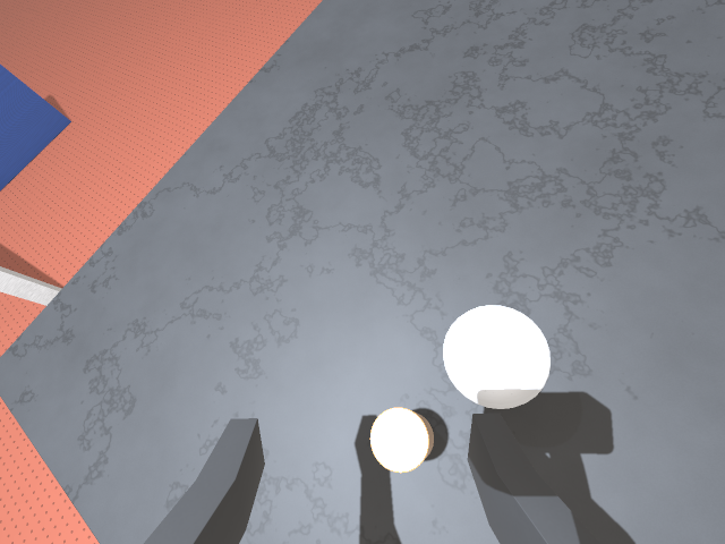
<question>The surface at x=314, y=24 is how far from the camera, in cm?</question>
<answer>~41.6 centimeters.</answer>
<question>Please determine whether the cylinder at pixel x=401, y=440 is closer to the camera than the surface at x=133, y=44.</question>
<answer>Yes.</answer>
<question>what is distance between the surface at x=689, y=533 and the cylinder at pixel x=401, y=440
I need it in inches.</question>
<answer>~5.9 inches.</answer>
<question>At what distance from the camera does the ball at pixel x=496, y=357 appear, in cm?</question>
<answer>~17.3 centimeters.</answer>
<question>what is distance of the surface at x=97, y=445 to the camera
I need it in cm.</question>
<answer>~26.4 centimeters.</answer>
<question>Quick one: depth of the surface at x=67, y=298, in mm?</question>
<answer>~331 millimeters.</answer>
